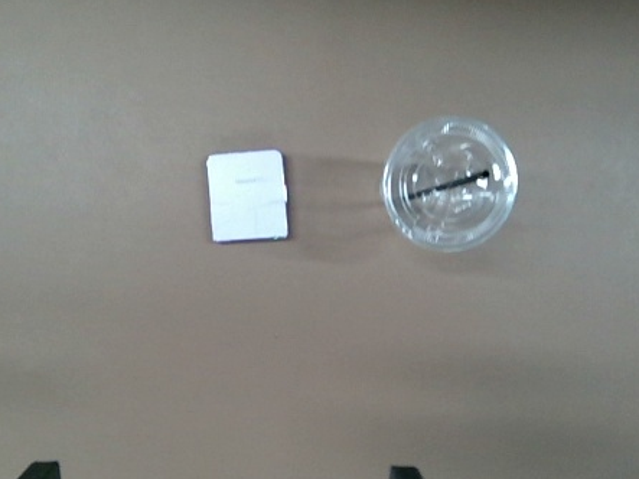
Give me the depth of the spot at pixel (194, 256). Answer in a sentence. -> Measured from the camera, the spot at pixel (194, 256) is 56.1 cm away.
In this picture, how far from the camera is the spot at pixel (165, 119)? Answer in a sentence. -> The spot at pixel (165, 119) appears at a camera distance of 55.6 cm.
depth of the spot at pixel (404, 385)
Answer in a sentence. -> By my estimate, the spot at pixel (404, 385) is 57.3 cm from the camera.
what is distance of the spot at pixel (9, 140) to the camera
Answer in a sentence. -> Measured from the camera, the spot at pixel (9, 140) is 55.0 cm away.
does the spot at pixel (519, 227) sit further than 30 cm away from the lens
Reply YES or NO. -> YES
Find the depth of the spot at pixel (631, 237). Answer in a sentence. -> Measured from the camera, the spot at pixel (631, 237) is 57.7 cm away.
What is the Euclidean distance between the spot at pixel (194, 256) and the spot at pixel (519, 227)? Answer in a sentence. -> Measured in 3D, the distance from the spot at pixel (194, 256) to the spot at pixel (519, 227) is 32.6 cm.
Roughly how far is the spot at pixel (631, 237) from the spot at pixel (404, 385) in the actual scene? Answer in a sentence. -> Between the spot at pixel (631, 237) and the spot at pixel (404, 385), the distance is 26.6 cm.
